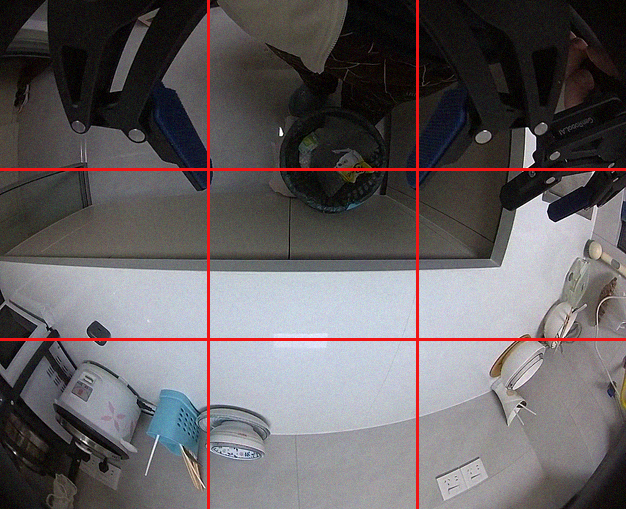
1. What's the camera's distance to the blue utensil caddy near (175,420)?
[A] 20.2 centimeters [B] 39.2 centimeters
[B] 39.2 centimeters
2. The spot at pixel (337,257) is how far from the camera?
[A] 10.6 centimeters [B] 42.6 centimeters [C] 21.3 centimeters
[B] 42.6 centimeters
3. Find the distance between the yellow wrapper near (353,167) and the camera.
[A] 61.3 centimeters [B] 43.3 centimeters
[A] 61.3 centimeters
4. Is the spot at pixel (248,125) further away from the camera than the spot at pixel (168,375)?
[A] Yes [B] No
[A] Yes
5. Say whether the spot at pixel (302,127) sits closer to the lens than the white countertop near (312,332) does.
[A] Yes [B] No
[B] No
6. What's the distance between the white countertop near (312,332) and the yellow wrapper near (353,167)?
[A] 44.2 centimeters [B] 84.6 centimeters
[A] 44.2 centimeters
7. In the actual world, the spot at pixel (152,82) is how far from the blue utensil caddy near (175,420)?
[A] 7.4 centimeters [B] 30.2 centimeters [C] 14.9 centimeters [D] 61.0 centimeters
[D] 61.0 centimeters
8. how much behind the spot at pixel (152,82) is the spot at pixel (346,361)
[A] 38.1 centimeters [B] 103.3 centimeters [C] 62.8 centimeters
[A] 38.1 centimeters
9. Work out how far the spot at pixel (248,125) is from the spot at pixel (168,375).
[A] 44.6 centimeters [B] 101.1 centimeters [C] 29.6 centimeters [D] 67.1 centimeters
[B] 101.1 centimeters
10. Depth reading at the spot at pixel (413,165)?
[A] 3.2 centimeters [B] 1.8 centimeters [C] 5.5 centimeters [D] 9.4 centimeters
[D] 9.4 centimeters
